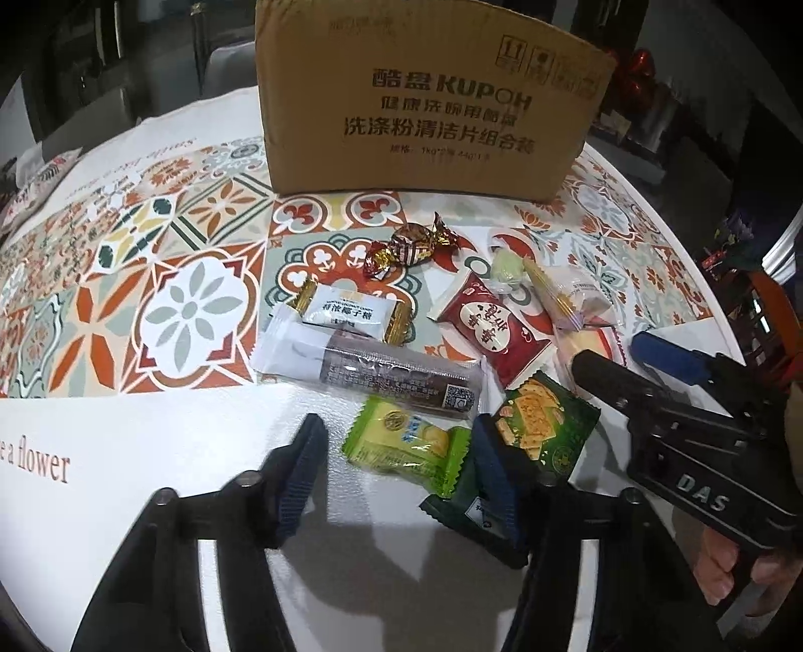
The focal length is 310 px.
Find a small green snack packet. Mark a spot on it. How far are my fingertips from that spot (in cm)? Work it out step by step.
Where the fingertips would meet: pixel (397, 421), depth ≈ 13.1 cm
Small green snack packet: pixel (389, 440), depth ≈ 11.6 cm
Ahead = object depth - fingertip depth = 11.6 - 13.1 = -1.5 cm
Right of the fingertips ≈ -0.3 cm
Down from the fingertips ≈ 0.4 cm
Total distance = sqrt(ahead^2 + right^2 + down^2) = sqrt((-1.5)^2 + (-0.3)^2 + 0.4^2) = 1.6 cm
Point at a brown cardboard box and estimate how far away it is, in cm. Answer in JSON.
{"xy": [466, 96], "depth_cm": 14.2}
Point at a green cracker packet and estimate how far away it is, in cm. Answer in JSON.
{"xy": [542, 420], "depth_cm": 12.5}
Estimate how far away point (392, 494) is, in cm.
11.5
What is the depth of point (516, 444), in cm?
11.8
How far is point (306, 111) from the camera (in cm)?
14.0
